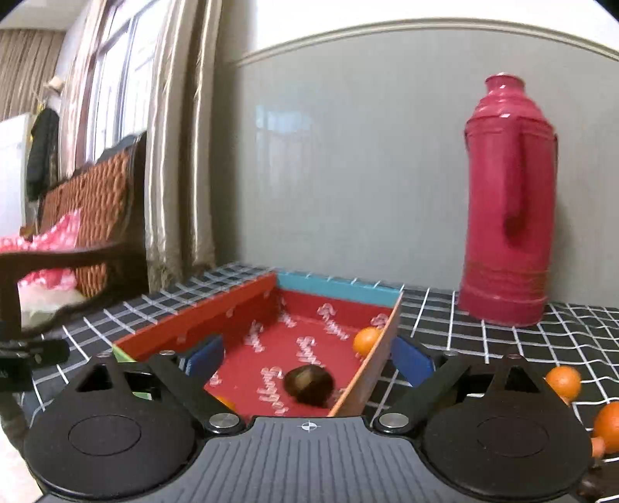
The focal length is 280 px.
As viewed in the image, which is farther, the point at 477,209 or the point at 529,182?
the point at 477,209

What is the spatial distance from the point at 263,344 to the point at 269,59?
66.7 cm

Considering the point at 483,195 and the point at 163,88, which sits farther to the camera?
the point at 163,88

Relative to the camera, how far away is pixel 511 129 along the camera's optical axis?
0.803 ft

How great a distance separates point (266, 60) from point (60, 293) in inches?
37.84

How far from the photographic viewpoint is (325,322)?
35.5 cm

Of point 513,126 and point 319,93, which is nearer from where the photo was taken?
point 513,126

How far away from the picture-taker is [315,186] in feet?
1.95

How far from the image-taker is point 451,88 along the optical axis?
417 millimetres

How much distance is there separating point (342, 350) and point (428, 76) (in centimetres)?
51.7

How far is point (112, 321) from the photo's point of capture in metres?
0.34

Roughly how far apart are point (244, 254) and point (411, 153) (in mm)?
465

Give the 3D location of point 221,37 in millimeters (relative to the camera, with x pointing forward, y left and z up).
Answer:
(649, 269, 712)

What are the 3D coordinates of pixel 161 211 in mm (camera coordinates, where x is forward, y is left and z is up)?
(603, 344, 133)

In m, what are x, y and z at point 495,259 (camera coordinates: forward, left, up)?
(0.328, -0.252, 0.011)

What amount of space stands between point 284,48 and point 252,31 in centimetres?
16.6

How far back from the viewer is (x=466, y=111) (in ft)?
1.36

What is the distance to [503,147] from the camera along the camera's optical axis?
270 mm

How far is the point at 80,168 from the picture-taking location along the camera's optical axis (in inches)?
42.80

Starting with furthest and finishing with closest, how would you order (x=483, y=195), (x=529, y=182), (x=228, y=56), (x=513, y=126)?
1. (x=228, y=56)
2. (x=483, y=195)
3. (x=529, y=182)
4. (x=513, y=126)

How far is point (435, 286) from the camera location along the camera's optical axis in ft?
1.67

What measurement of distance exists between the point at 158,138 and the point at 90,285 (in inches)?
21.41

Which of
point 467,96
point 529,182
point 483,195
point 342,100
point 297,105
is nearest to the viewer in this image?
point 529,182
